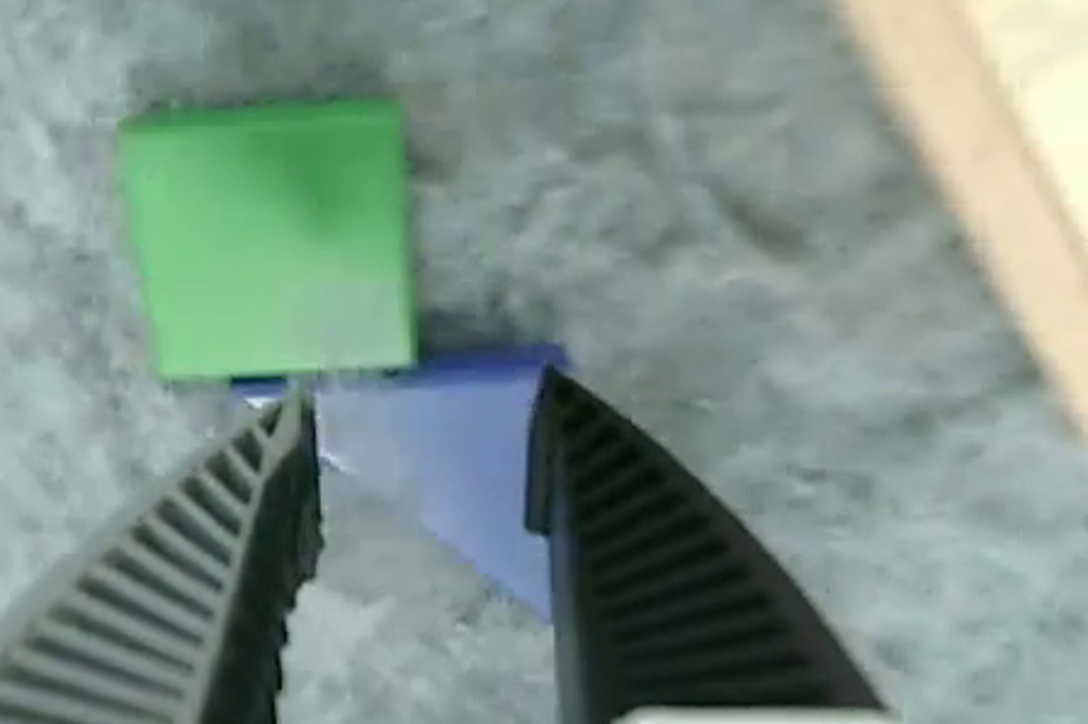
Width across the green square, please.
0.036 m
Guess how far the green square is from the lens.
0.142 m
